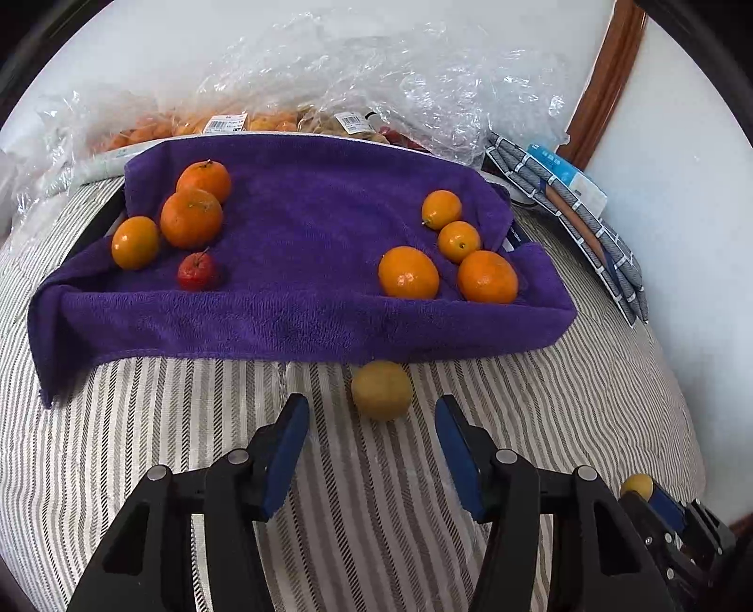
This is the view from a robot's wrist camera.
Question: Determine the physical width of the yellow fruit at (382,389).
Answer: About 2.6 cm.

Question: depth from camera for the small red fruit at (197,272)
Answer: About 12.7 cm.

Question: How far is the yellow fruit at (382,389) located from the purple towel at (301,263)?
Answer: About 9.4 cm.

